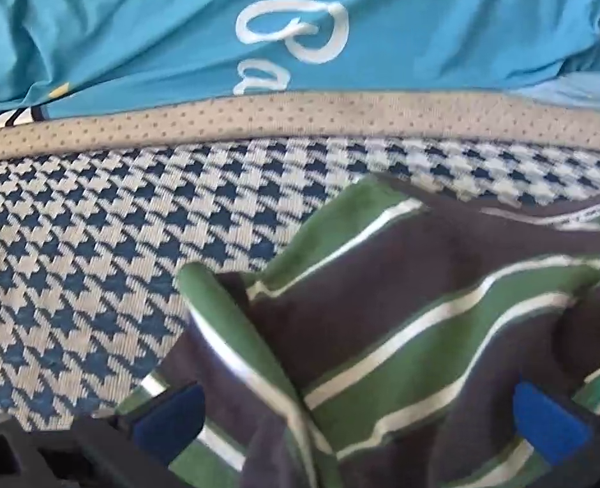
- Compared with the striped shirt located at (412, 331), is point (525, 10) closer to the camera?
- no
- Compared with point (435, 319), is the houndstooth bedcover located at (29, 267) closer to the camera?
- no
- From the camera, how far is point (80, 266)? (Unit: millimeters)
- 236 mm
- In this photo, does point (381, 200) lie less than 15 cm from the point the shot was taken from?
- no
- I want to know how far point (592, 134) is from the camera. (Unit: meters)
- 0.292 m
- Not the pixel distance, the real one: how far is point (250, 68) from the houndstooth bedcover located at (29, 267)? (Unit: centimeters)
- 18.9 cm
